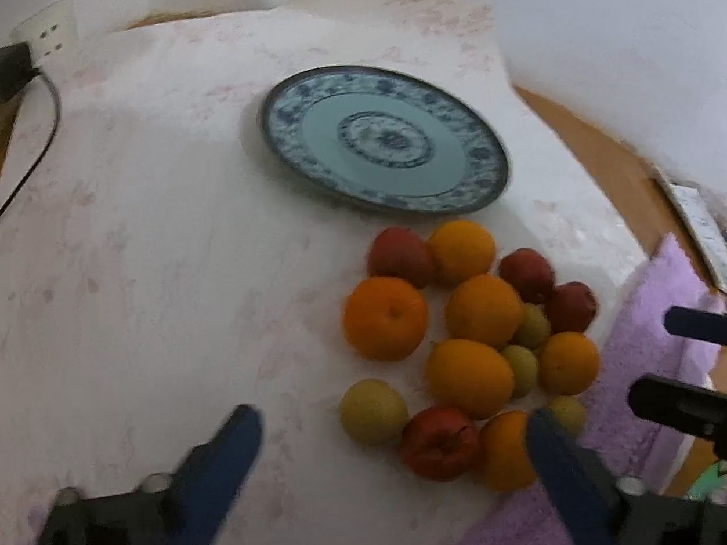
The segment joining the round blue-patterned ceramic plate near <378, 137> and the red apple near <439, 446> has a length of 205 mm.
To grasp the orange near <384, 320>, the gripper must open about 34 mm.
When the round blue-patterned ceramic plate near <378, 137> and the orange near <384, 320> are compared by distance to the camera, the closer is the orange.
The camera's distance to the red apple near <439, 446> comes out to 124 mm.
